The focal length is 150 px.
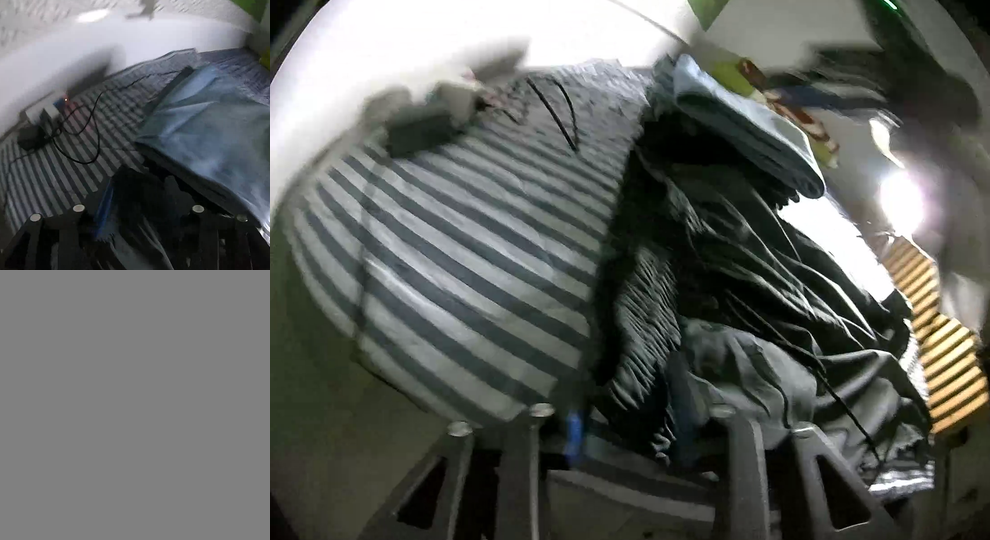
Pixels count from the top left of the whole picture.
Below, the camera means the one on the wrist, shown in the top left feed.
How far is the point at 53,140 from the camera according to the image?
32.9 centimetres

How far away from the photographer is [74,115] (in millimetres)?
377

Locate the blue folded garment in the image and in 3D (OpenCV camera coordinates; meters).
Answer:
(223, 128), at (0.141, -0.012, 0.213)

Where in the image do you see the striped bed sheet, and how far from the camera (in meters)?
(78,167), 0.295 meters

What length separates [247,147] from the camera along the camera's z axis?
0.191 meters

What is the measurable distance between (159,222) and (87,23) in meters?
0.487

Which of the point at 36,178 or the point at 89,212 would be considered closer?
the point at 89,212

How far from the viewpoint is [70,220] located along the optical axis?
63mm

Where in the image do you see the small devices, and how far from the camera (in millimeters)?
(51, 114), 331 millimeters

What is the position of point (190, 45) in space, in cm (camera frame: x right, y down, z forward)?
(27.6, -45.5, 62.9)

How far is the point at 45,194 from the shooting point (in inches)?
10.00

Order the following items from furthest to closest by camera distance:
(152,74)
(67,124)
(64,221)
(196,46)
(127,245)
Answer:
(196,46) → (152,74) → (67,124) → (127,245) → (64,221)

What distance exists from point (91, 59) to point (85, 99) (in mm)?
136

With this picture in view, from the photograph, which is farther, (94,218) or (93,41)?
(93,41)

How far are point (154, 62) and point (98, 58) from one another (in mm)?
223

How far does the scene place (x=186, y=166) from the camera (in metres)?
0.176

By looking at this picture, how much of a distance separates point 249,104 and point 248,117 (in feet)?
0.140

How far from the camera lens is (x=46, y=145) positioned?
32.2 cm

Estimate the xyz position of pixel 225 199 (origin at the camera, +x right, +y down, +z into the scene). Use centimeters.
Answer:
(11.6, 8.2, 15.6)

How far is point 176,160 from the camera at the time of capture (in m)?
0.181
